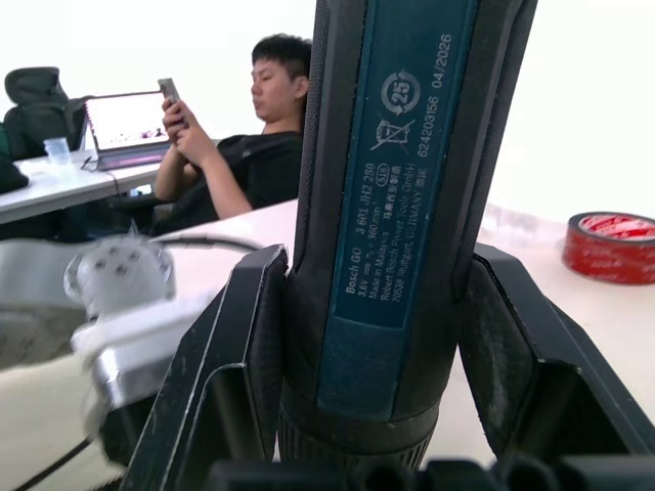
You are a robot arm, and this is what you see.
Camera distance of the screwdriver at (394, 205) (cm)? ~6.6 cm
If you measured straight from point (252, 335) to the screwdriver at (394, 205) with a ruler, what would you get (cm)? ~3.1 cm
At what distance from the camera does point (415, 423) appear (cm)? ~8.4 cm
